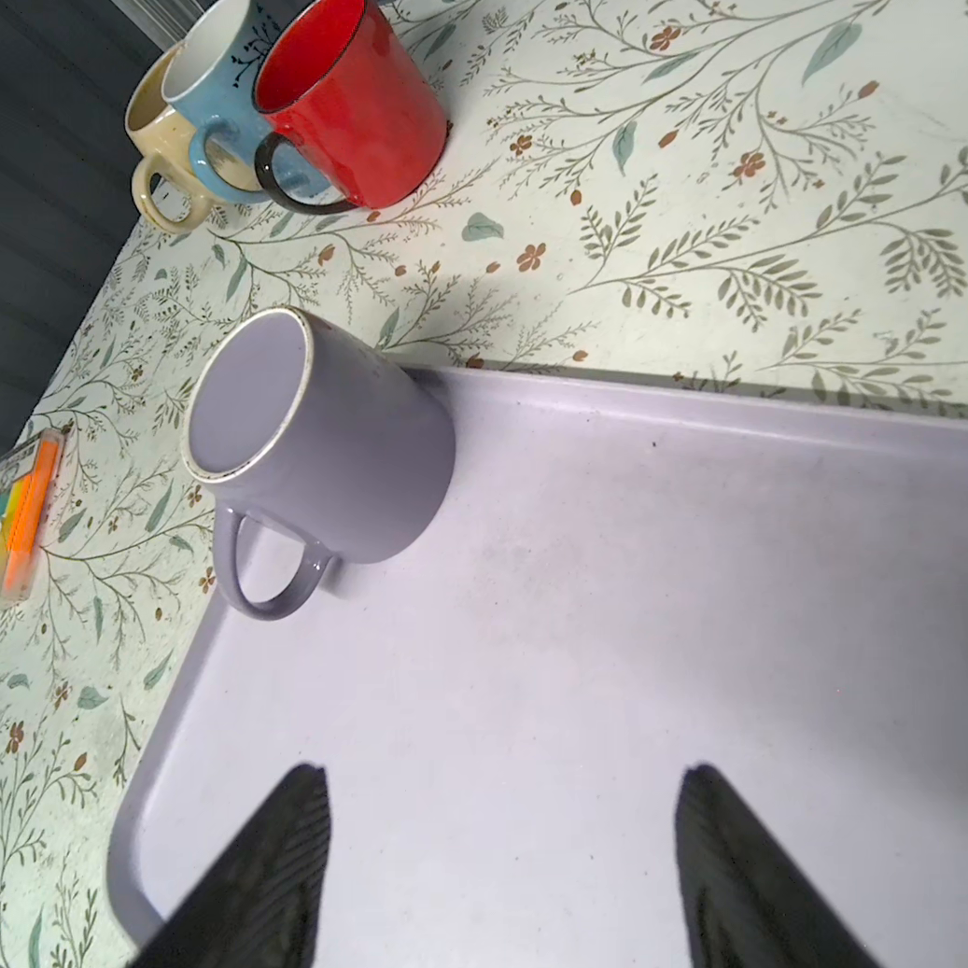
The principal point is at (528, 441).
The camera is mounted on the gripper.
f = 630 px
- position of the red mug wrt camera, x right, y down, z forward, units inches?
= -3.4, -6.8, 13.5
